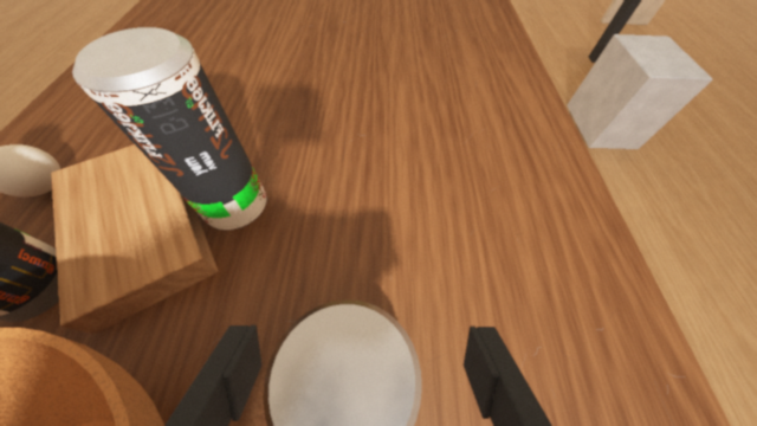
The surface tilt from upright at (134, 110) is 0°.
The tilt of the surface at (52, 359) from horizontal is 72°.
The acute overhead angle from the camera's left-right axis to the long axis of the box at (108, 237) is 57°.
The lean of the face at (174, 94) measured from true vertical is 0°.
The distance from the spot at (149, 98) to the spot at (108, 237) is 5 inches.
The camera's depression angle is 57°.
